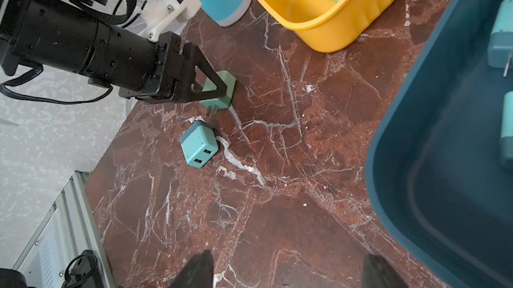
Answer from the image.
Measured along the approach axis, the fingertips are short of the teal-blue plug located at x=199, y=141 by 0.23 m.
Lining my fingers up with the teal-blue plug located at x=199, y=141 takes a sideways move of 0.11 m to the left.
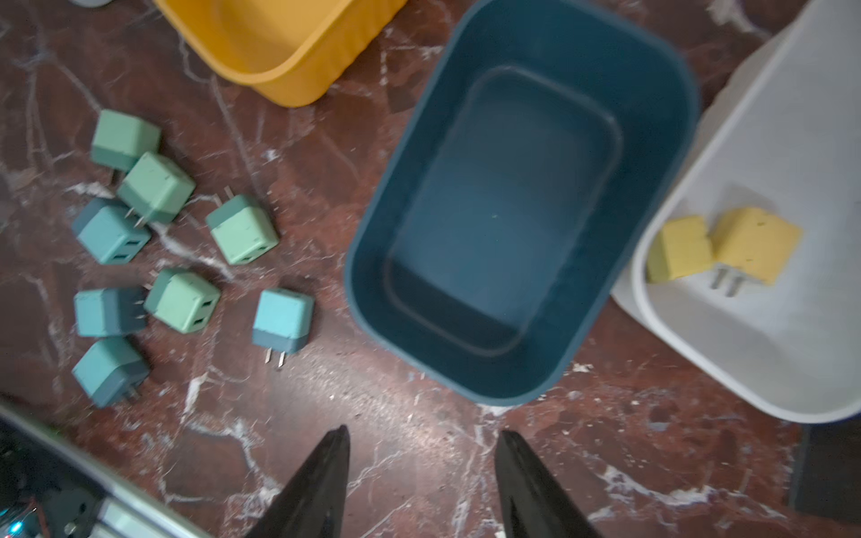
Measured along the approach axis, the fingertips are short of the yellow plug located at x=680, y=253 by 0.14 m.
Lining my fingers up with the blue bin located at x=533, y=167 takes a sideways move of 0.09 m to the right.
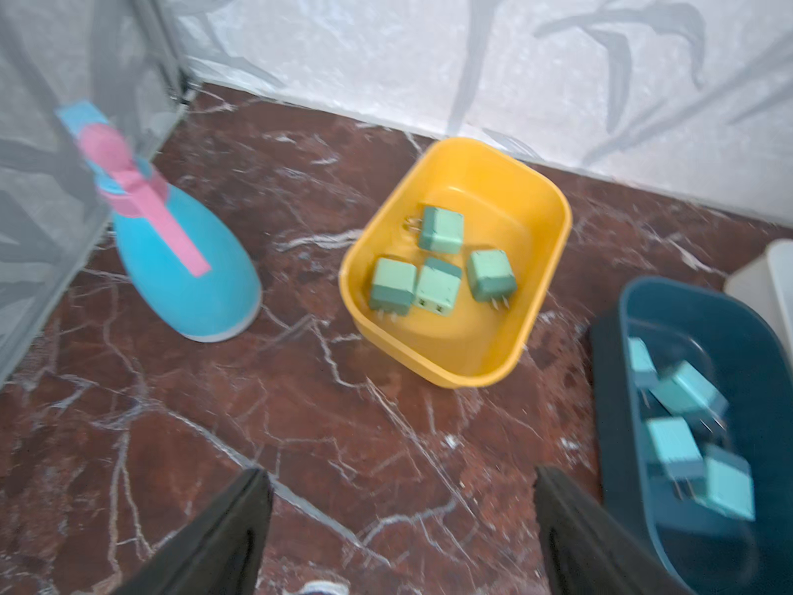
Measured along the approach axis, the fingertips are short of the teal plug located at x=439, y=277 by 0.24 m.
Lining my fingers up with the teal plug located at x=439, y=277 takes a sideways move of 0.04 m to the right.
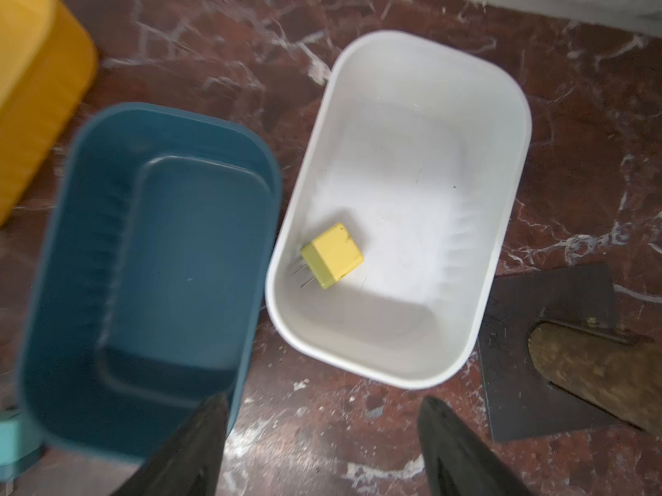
Measured along the approach axis, the fingertips are short of the yellow storage box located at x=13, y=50 by 0.27 m.
Lining my fingers up with the yellow storage box takes a sideways move of 0.31 m to the left.
